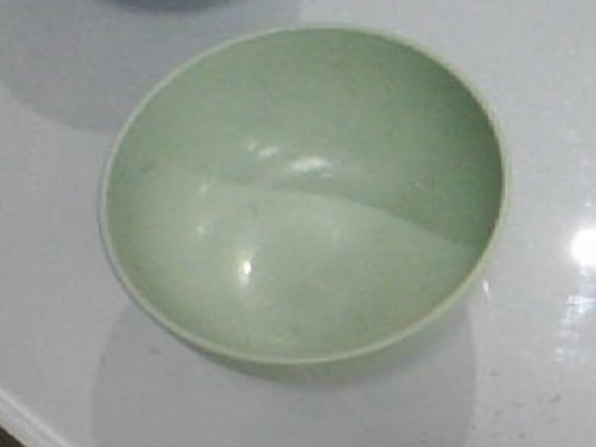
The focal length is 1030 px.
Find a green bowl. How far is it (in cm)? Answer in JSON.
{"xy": [306, 180], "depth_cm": 40.8}
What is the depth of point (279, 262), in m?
0.39
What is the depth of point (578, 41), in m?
0.44
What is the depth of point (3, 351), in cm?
38.1
